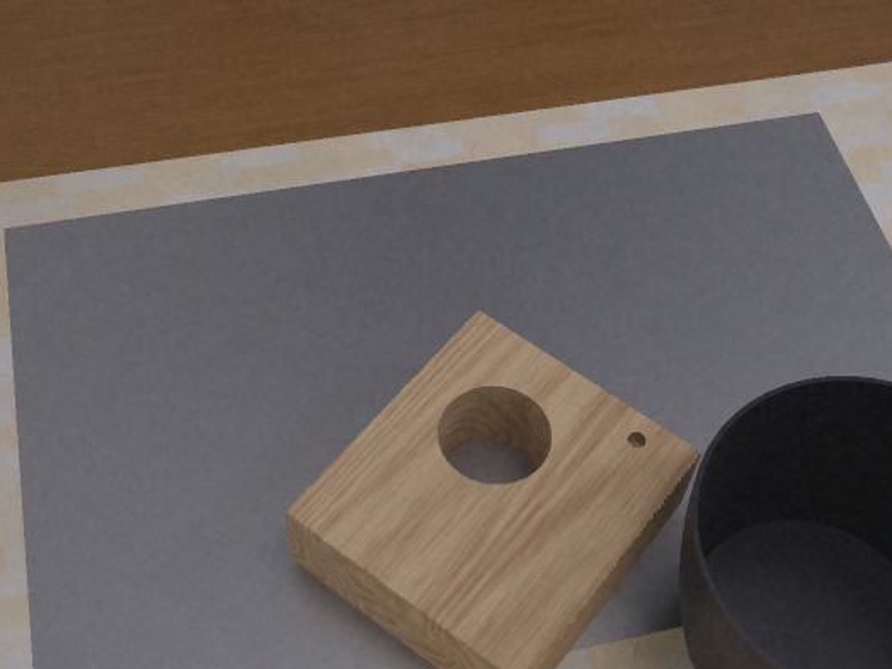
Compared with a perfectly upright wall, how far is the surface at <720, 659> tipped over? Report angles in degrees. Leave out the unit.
8

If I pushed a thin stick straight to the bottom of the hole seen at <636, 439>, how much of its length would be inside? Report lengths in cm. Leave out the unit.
0.9

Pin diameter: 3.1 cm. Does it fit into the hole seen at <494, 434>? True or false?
True.

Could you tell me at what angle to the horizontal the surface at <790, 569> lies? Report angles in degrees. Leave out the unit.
0

